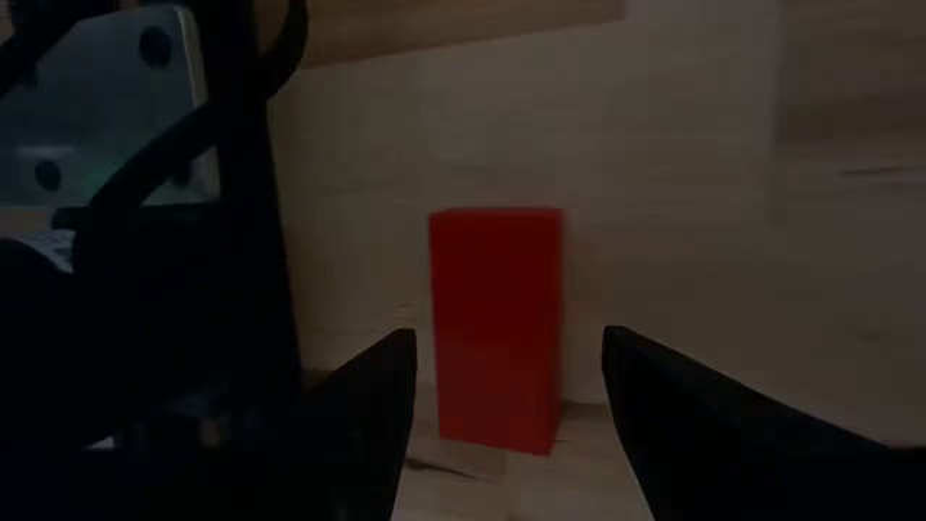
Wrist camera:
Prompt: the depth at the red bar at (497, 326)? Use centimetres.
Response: Approximately 11.5 centimetres.

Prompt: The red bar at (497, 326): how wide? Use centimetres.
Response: Close to 3.2 centimetres.

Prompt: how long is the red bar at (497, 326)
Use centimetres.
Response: It measures roughly 6.2 centimetres.

